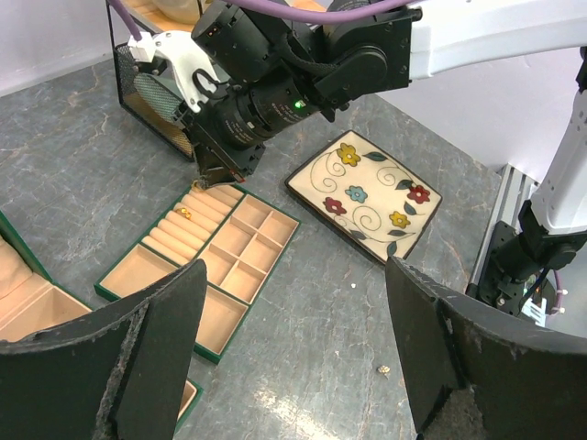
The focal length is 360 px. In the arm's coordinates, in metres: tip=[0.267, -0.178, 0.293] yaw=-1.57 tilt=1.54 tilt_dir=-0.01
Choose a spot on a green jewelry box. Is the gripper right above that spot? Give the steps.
Green jewelry box: at (221, 225)
Spot straight below the gripper: (228, 402)
Gap right in the image ≈ -0.035 m
Gap up in the image ≈ 0.204 m
Image right, in the arm's axes = (cos(yaw), sin(yaw)) = (cos(-1.57), sin(-1.57)) = (0.001, -1.000)
Image up, in the arm's axes = (-sin(yaw), cos(yaw)) = (1.000, 0.001)
Move = gap right · image right + gap up · image up = -0.035 · (0.001, -1.000) + 0.204 · (1.000, 0.001) = (0.204, 0.035) m
New position = tip + move = (0.267, -0.178) + (0.204, 0.035) = (0.471, -0.143) m
Length of the move = √(0.204² + 0.035²) = 0.207 m
Lined up (within 0.02 m)? 0.207 ≥ 0.02, so no
